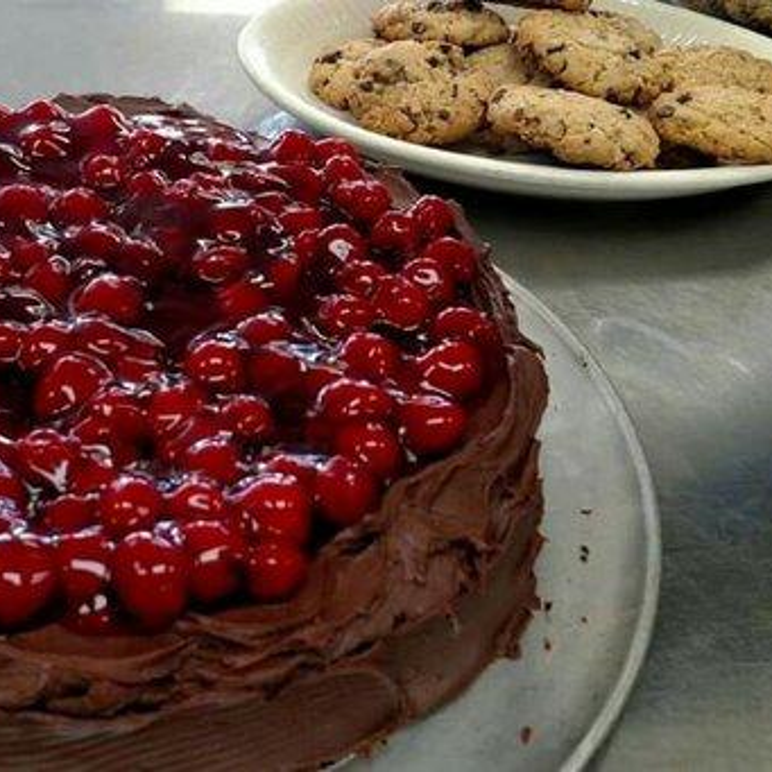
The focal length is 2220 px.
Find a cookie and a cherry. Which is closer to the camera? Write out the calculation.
Cookie: at (573, 127), depth ≈ 77.5 cm
Cherry: at (150, 578), depth ≈ 50.5 cm
Comparison: 50.5 < 77.5
Closer: cherry
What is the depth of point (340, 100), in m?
0.826
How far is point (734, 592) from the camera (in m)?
0.632
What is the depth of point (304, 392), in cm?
57.5
